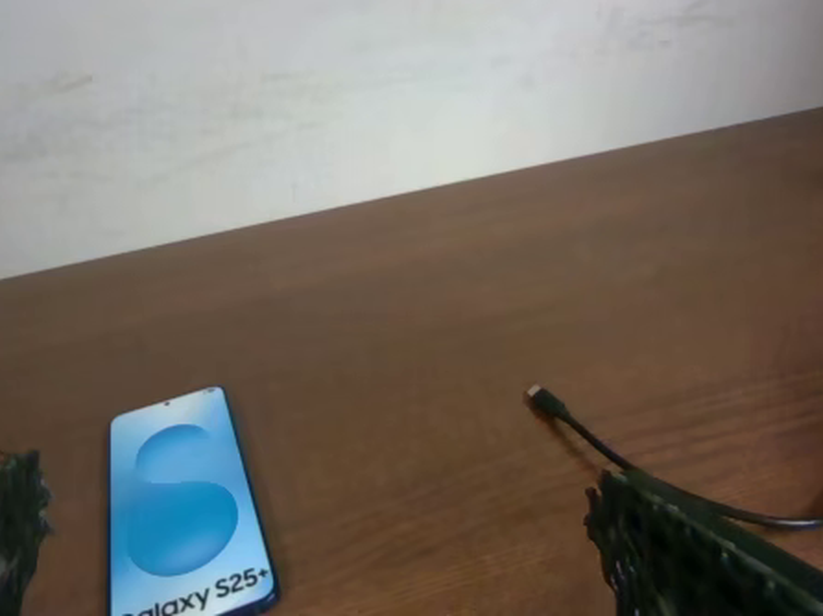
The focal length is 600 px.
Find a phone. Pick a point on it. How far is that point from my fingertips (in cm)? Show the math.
Where the fingertips would meet: at (323, 497), depth ≈ 9.5 cm
Phone: at (190, 559), depth ≈ 28.4 cm
Forward = object depth - fingertip depth = 28.4 - 9.5 = 18.9 cm
Right of the fingertips ≈ -6.5 cm
Down from the fingertips ≈ 9.7 cm
Distance = √(forward² + right² + down²) = √(18.9² + (-6.5)² + 9.7²) = 22.2 cm
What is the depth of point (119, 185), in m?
0.589
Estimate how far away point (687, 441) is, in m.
0.316
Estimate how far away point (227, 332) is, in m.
0.465
